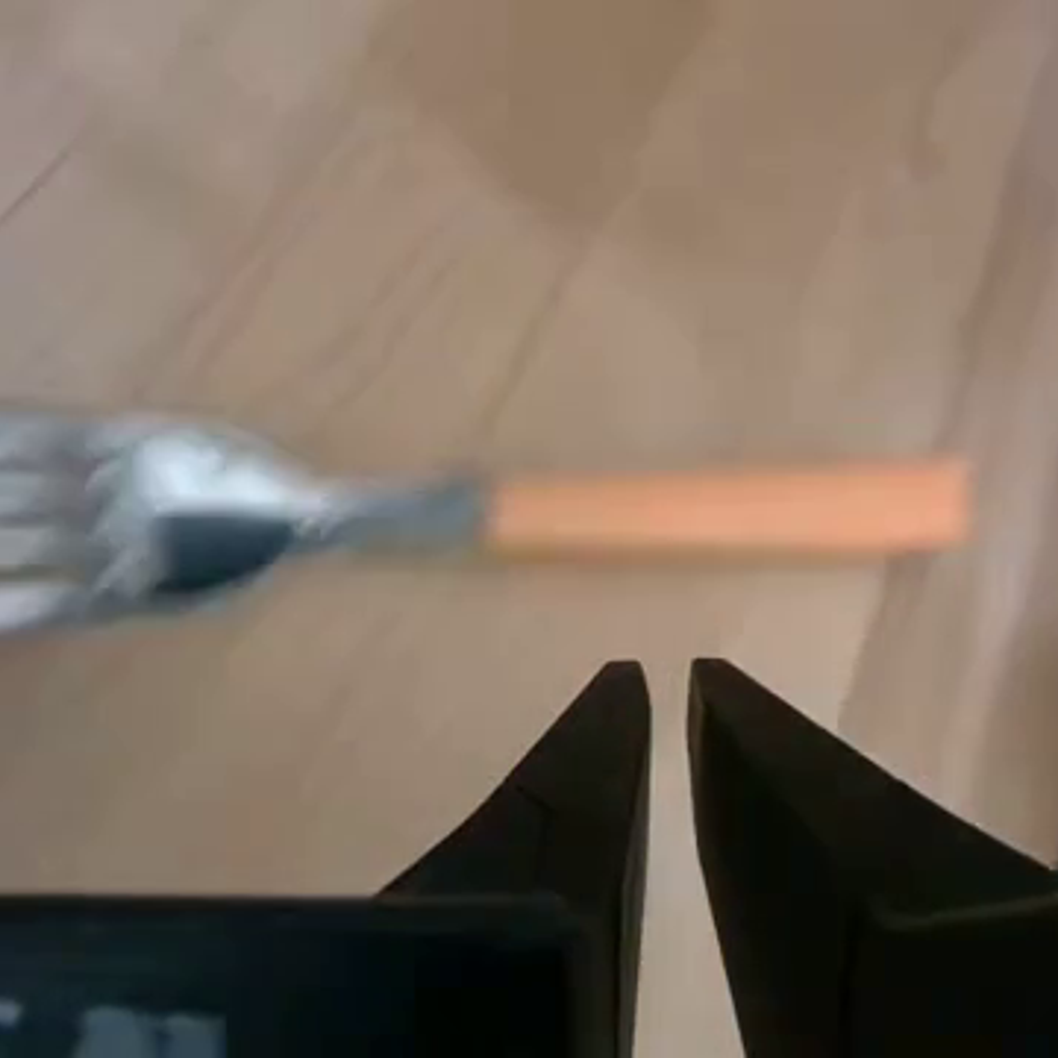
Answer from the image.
| the orange-tan handle @ column 859, row 509 camera distance | 186 mm |
| the orange-tan handle @ column 859, row 509 grasp width | 15 mm |
